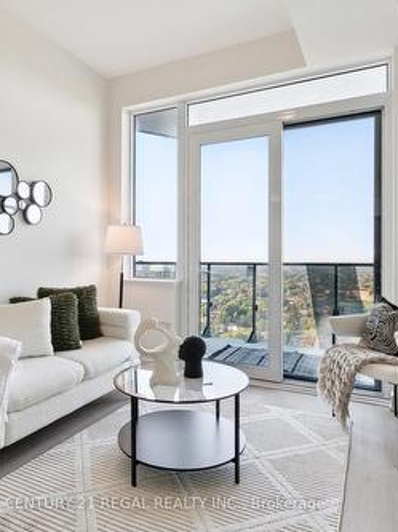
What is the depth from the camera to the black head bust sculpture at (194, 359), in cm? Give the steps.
Edge pixels: (194, 335), (188, 378)
Physical size across the line of sight: about 25.2 cm
Apparent size = sqrt((194 - 188)^2 + (378 - 335)^2) = 43 px
Focal length: about 390 px
Distance from the camera = focal length * physical size / apparent size = 390 * 25.2 / 43 = 228.6 cm
